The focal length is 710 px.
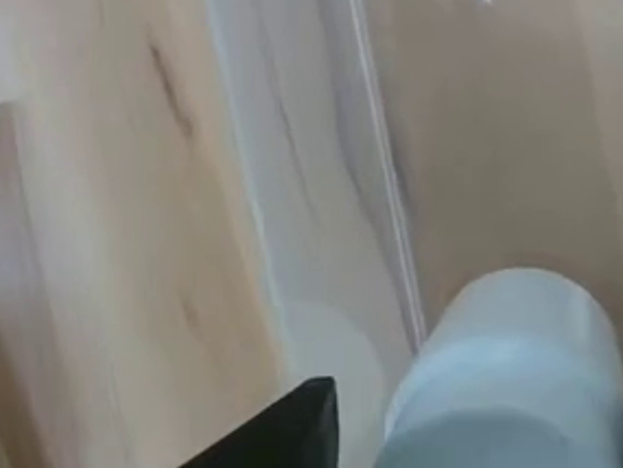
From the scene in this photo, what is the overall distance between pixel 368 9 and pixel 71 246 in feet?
0.317

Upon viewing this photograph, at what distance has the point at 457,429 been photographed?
0.087 metres

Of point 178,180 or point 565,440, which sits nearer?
point 565,440

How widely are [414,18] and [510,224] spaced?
49 mm

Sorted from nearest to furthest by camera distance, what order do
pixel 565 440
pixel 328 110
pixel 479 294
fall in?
pixel 565 440
pixel 479 294
pixel 328 110

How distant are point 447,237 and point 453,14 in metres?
0.048

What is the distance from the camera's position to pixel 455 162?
156 millimetres

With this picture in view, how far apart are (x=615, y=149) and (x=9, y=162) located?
149 millimetres

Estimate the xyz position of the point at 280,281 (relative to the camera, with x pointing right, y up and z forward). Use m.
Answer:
(-0.007, -0.012, 0.175)

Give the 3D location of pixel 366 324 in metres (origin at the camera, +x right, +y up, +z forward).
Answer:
(0.013, -0.022, 0.169)

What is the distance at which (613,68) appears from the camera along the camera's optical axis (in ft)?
0.464

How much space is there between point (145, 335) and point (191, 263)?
24 millimetres

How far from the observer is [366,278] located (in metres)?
0.167

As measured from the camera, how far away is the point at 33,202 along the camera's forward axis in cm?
19.5

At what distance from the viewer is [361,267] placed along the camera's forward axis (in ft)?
0.548

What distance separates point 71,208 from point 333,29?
0.268 ft

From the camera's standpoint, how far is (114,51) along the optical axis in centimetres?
18.0

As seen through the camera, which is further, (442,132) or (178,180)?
(178,180)

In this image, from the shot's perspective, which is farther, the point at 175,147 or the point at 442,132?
the point at 175,147

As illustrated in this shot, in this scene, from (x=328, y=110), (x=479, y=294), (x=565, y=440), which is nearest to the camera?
(x=565, y=440)

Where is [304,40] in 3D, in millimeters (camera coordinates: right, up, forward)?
(-1, 43, 163)

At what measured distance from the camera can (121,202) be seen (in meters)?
0.186

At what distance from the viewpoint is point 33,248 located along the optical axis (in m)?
0.197
